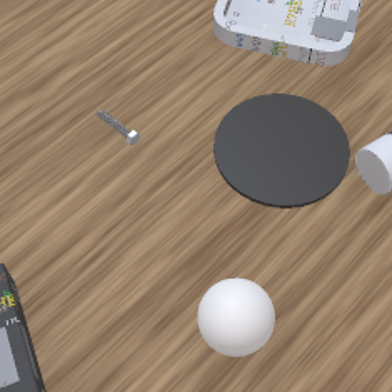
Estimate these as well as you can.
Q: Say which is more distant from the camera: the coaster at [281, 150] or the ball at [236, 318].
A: Looks like the coaster.
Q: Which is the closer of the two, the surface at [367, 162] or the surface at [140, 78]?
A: It's the surface at [367, 162].
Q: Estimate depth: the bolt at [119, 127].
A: Estimated at 44.2 centimeters.
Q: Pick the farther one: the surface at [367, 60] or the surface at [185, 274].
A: The surface at [367, 60] is deeper.
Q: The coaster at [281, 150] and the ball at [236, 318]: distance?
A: ~14.2 centimeters
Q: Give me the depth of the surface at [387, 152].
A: That's 39.8 centimeters.
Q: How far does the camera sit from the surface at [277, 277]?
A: I'd say 39.1 centimeters.
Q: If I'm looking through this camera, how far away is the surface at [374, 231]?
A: Around 40.7 centimeters.
